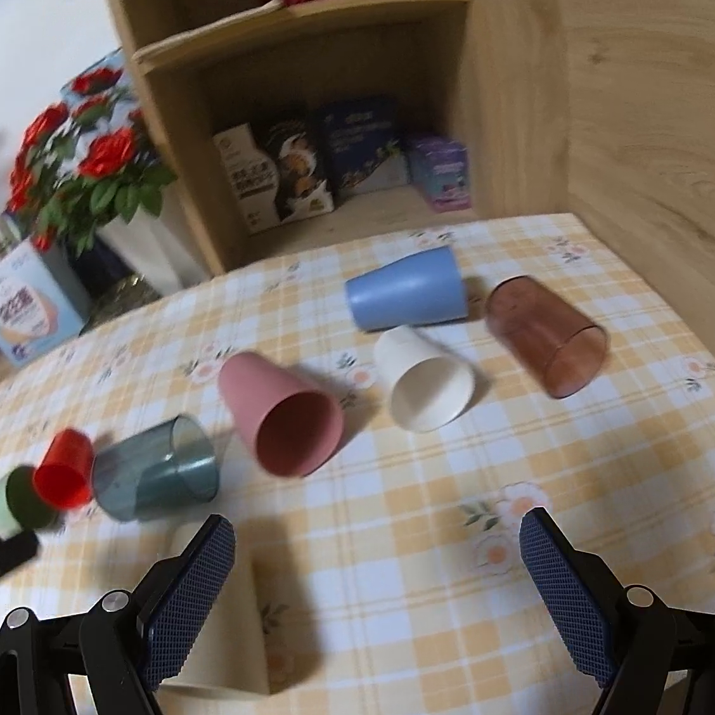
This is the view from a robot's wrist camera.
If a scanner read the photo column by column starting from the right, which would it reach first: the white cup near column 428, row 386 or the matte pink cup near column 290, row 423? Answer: The white cup
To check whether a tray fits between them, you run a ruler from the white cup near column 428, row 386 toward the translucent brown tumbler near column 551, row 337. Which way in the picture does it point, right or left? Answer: Right
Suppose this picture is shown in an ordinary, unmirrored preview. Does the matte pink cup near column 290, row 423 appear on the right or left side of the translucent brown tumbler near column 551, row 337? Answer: Left
